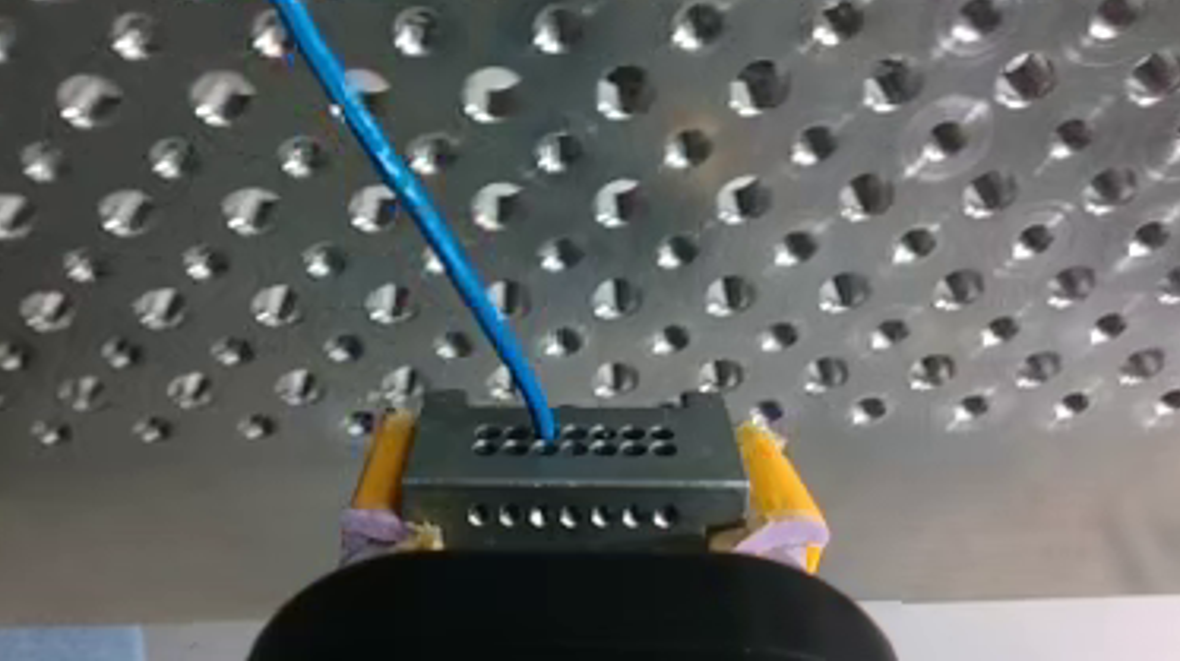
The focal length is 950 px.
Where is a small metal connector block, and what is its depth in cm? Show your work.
Pixel: (637, 479)
Opposite edges: (406, 470), (745, 474)
Apparent size = sqrt((745 - 406)^2 + (474 - 470)^2) = 339 px
Real size ≈ 4.0 cm
Depth = focal length * real size / apparent size = 950 * 4.0 / 339 = 11.2 cm
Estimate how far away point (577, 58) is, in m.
0.140
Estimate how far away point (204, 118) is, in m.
0.145
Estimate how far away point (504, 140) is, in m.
0.149
